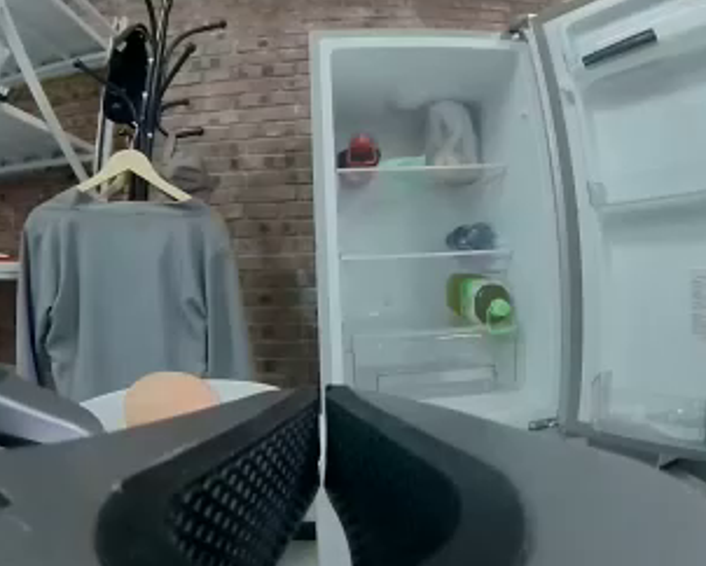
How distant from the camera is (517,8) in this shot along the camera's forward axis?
3.667 ft

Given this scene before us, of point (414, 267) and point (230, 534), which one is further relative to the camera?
point (414, 267)

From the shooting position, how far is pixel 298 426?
0.101 metres

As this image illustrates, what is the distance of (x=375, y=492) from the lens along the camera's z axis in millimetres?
90

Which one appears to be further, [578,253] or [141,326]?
[141,326]

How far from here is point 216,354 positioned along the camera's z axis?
0.709 metres

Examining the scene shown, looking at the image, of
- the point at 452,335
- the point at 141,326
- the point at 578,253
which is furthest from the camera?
the point at 452,335

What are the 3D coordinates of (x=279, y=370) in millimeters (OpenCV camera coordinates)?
(-244, 300, 1183)

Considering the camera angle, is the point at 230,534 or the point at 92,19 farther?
the point at 92,19

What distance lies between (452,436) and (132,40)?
1104 millimetres

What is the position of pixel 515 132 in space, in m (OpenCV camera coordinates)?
(0.359, -0.316, 0.694)

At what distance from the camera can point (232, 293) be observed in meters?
0.721

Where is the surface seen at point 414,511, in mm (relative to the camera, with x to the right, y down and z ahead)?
(14, 52, 75)

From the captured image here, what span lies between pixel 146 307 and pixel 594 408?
84.5cm

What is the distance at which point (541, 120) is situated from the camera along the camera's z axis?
60.0 centimetres

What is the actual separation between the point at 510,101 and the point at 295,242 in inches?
30.06

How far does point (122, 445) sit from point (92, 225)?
29.37 inches

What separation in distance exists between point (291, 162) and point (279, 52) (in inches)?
17.03

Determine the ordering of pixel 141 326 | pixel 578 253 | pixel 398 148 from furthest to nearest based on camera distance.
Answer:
pixel 398 148
pixel 141 326
pixel 578 253

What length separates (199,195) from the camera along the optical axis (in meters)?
0.749

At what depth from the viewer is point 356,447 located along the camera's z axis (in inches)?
3.84

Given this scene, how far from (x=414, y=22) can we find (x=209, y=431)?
4.812ft

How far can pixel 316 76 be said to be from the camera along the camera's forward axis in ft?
1.944
